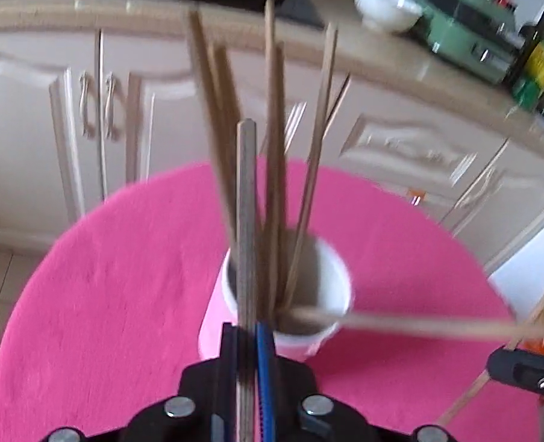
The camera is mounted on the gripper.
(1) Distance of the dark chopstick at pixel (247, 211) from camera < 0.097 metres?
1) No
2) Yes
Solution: 1
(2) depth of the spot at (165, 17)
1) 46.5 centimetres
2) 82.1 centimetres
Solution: 1
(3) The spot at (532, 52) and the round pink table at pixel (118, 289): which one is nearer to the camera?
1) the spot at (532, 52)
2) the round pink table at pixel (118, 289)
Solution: 2
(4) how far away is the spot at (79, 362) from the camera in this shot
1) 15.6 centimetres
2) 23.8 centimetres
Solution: 2
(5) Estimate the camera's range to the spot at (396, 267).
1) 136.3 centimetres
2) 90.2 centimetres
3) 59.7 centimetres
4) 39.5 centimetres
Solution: 4
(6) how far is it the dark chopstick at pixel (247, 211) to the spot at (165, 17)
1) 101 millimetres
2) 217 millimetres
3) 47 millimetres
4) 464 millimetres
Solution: 4
